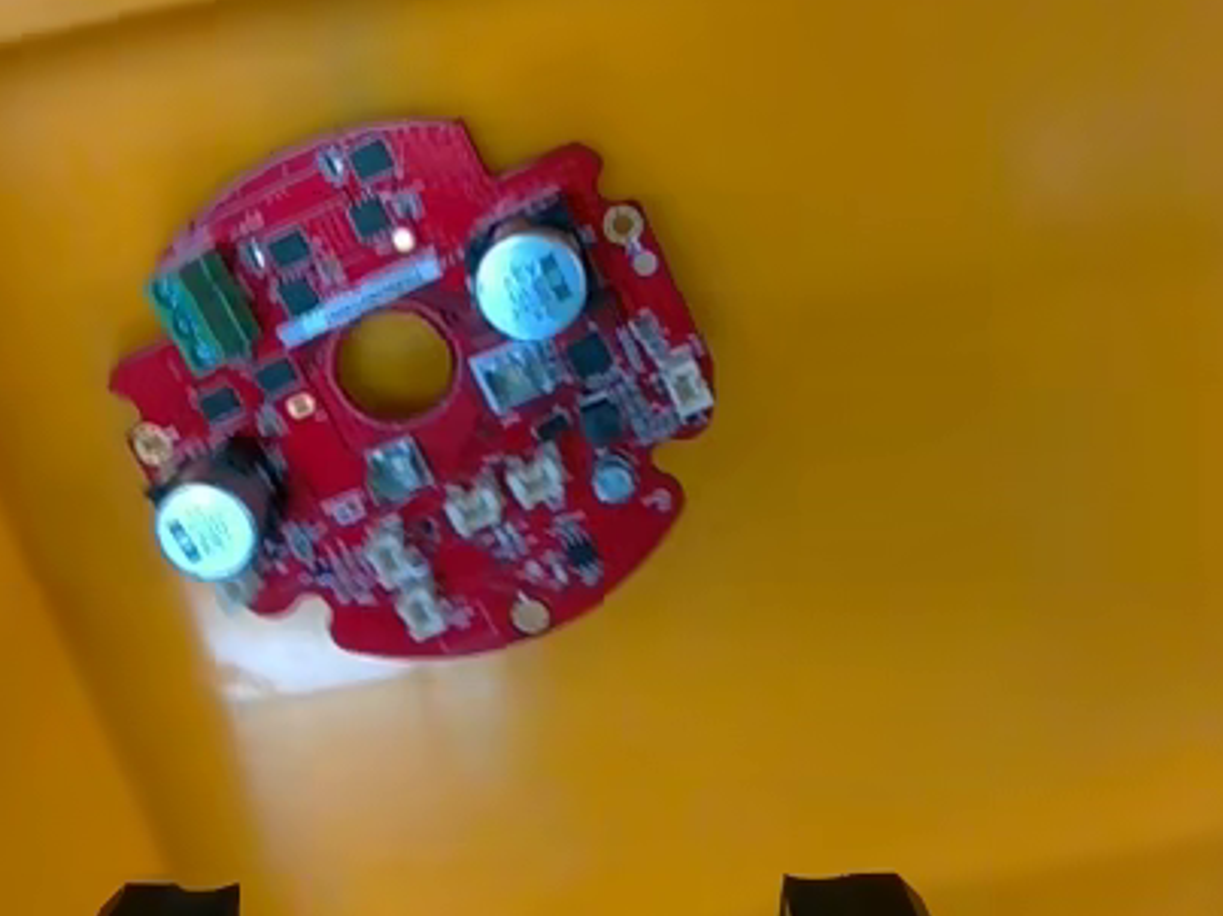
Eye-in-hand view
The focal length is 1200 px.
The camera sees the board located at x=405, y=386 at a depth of 19.3 centimetres.
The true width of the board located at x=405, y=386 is 9.1 centimetres.
